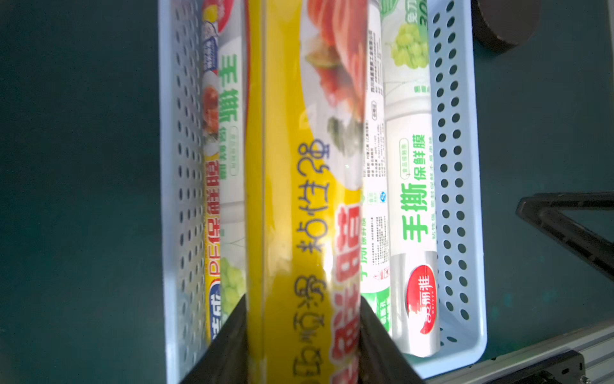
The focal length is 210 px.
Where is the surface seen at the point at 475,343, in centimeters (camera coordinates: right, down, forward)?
(15.2, 12.9, 19.0)

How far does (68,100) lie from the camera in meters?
0.187

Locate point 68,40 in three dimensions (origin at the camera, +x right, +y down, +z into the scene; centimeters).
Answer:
(-20.8, -12.1, 18.8)

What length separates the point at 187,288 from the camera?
0.491 feet

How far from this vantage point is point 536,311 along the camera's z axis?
1.053ft

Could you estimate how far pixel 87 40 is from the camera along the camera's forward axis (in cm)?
19.1

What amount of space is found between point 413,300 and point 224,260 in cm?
14.9

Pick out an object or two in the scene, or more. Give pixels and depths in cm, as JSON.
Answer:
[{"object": "yellow roll", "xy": [299, 199], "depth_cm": 6.0}]

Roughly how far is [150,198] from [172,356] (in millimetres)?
129

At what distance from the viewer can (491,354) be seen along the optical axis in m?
0.299

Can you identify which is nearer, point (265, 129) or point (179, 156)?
point (265, 129)

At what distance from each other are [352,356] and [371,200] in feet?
0.342

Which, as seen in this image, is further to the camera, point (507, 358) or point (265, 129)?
point (507, 358)

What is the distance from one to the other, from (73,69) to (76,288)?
7.10 inches

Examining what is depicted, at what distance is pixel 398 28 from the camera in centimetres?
17.5

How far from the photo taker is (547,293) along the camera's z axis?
1.072 ft

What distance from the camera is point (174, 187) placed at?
0.136m

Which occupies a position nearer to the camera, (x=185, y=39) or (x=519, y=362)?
(x=185, y=39)
